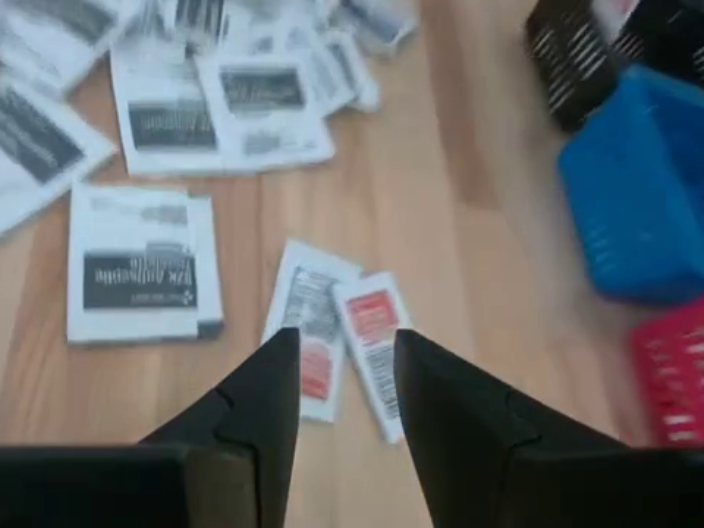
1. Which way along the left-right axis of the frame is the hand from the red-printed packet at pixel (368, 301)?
Left.
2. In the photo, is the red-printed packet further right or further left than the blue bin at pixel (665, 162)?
Left.
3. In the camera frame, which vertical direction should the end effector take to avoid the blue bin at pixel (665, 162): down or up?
Down.
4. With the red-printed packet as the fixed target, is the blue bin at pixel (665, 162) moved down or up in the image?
Down.
